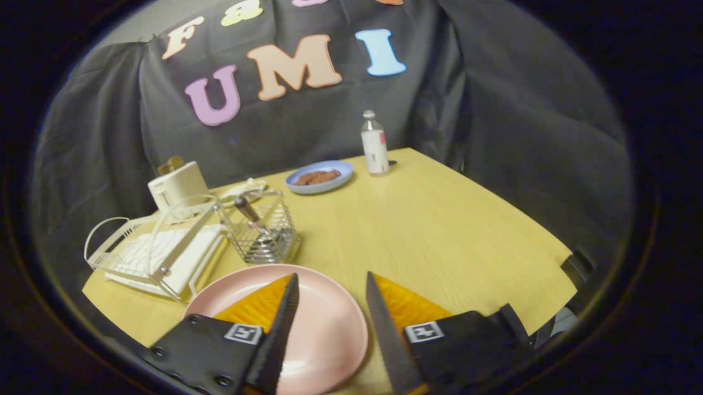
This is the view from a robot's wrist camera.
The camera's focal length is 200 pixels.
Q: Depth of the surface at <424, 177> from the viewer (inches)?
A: 21.0
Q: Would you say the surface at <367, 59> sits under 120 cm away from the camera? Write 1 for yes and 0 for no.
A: 1
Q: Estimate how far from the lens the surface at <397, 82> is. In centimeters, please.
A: 72.8
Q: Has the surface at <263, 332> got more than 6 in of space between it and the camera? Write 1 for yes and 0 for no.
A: 0
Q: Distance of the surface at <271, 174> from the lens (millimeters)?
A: 894
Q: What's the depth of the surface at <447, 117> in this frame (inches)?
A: 31.3
